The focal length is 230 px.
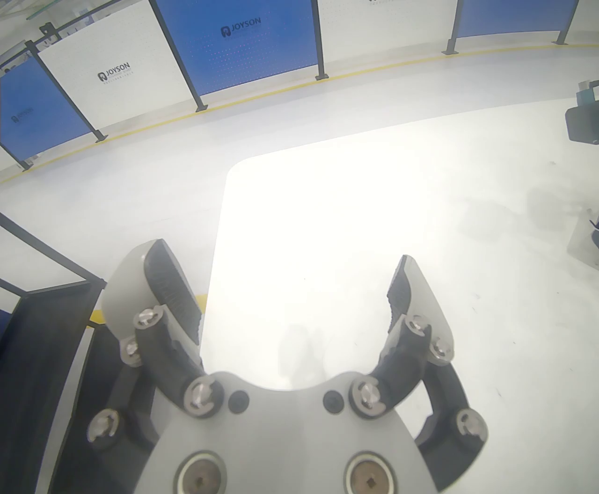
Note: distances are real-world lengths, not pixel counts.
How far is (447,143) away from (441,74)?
253.0 centimetres

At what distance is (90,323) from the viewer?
1.03 metres

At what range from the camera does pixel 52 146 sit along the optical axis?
2.73 meters

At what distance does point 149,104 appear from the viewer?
8.252ft

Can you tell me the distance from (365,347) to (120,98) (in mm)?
3496

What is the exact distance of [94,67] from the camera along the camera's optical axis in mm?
2136

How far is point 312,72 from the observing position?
2.44m

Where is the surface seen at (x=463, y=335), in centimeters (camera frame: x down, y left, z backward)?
(8.5, -16.5, -20.6)

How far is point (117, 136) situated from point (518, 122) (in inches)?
145.47

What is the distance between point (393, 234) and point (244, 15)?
281.2cm

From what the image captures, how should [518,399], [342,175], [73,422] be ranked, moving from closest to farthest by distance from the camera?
[518,399]
[342,175]
[73,422]

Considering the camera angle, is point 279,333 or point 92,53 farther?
point 92,53

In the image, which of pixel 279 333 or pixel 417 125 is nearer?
pixel 279 333

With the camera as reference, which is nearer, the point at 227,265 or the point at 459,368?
the point at 459,368

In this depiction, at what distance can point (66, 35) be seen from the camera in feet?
6.25

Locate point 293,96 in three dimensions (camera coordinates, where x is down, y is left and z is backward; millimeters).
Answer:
(-1593, -21, -2325)

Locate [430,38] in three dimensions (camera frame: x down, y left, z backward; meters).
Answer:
(-2.233, -1.493, -2.203)

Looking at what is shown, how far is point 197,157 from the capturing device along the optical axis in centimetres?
198.4

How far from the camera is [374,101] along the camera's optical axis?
195.2cm

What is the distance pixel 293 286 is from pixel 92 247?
1.95 m

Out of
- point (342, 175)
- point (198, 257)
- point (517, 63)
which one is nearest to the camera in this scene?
point (342, 175)

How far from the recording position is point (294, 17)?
2.02 metres

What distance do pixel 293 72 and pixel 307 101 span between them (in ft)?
1.81
